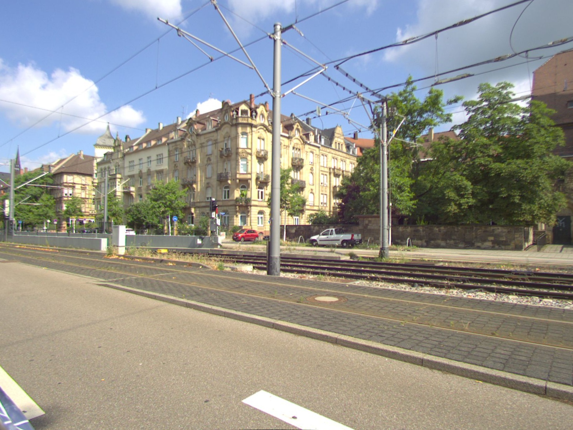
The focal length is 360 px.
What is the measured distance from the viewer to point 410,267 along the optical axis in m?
14.5

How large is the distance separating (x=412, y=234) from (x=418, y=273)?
17446mm

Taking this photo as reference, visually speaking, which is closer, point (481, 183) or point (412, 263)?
point (412, 263)

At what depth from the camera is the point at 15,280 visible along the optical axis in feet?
30.3

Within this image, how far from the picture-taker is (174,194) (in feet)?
150

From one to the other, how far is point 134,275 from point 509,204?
25.1 metres

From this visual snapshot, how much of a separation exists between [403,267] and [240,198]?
38715 mm

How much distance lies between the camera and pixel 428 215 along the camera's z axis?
43.5m

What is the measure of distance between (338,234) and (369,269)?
15.1m

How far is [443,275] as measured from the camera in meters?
12.0

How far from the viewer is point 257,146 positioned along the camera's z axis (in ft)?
175

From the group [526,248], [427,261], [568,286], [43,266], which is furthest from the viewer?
[526,248]

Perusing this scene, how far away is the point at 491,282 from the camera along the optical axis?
1004 centimetres

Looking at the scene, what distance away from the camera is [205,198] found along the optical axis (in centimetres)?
5587

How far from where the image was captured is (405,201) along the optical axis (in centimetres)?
2649

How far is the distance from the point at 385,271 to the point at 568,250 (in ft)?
60.4

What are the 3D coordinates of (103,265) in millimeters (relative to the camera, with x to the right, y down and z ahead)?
(-6869, 1829, 13175)

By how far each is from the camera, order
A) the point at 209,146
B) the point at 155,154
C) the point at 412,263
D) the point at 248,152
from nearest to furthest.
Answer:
1. the point at 412,263
2. the point at 248,152
3. the point at 209,146
4. the point at 155,154

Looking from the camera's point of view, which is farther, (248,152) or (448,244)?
(248,152)

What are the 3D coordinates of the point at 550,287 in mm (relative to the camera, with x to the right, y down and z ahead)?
(6618, 1773, 9196)

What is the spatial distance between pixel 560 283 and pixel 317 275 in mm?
6835

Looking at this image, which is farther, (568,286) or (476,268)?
(476,268)

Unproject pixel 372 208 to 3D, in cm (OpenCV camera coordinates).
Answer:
(792, -62, 3333)
